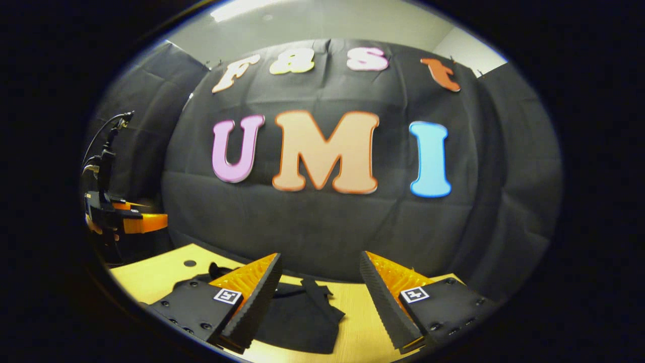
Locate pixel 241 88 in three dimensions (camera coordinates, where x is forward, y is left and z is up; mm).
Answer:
(531, 345, 548)

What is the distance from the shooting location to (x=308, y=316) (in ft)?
1.004

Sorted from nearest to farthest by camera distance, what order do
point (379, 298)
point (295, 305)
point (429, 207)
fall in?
point (379, 298) → point (295, 305) → point (429, 207)

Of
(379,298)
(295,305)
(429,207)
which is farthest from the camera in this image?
(429,207)

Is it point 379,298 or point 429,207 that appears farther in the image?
point 429,207

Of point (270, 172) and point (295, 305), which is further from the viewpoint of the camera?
point (270, 172)

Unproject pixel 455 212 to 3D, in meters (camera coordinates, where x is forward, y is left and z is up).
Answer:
(0.485, -0.536, -0.067)

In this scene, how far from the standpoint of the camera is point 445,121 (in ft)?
1.606

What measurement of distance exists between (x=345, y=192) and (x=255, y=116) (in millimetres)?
473

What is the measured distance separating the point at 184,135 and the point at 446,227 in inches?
48.10

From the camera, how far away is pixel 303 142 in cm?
55.5

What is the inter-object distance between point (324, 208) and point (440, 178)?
455 mm

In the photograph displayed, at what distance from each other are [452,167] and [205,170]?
0.987 m

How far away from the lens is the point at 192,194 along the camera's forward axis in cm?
56.0

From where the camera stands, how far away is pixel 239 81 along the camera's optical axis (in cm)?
52.8

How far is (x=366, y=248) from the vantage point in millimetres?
547

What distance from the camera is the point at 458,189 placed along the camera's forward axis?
48.3 centimetres

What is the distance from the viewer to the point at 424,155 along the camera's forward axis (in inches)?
19.81

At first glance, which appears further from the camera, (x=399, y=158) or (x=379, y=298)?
(x=399, y=158)

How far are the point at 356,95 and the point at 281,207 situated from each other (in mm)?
578

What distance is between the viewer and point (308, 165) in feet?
1.842

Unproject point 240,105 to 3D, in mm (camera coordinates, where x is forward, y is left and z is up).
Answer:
(537, 323, 432)

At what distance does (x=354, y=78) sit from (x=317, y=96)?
8.10 inches
